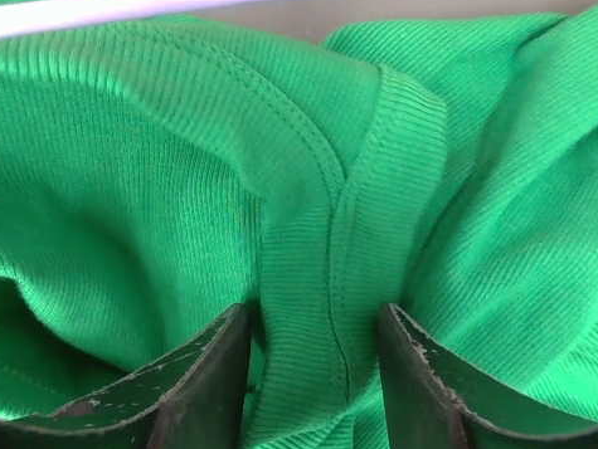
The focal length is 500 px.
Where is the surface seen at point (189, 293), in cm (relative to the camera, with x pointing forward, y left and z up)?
(14.3, 3.1, -2.0)

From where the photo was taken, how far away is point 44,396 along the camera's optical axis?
0.127 m

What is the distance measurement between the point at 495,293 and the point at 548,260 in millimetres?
16

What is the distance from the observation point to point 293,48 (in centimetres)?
12.8

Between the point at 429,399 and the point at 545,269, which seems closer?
the point at 429,399

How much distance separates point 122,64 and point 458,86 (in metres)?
0.093

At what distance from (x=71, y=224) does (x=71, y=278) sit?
15mm

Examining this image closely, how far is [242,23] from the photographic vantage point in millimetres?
181

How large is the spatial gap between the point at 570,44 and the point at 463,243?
6.3 centimetres

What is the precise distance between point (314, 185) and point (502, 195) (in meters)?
0.051

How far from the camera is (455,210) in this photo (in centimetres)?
13.7

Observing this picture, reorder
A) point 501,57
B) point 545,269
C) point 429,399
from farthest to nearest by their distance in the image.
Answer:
point 501,57 > point 545,269 > point 429,399

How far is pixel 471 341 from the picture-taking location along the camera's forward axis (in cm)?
13.3

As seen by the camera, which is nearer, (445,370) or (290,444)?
(445,370)

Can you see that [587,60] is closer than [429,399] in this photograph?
No

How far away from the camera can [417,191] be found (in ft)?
0.438

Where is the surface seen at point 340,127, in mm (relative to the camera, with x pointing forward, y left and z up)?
(128, -11, 25)

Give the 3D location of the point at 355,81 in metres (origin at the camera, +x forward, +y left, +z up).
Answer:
(0.129, -0.015, 0.037)

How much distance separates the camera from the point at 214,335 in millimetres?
114

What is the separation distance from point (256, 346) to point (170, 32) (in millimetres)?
83

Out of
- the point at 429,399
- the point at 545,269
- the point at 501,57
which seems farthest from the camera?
the point at 501,57

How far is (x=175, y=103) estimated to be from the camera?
0.118 meters

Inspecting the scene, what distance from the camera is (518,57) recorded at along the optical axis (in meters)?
0.145
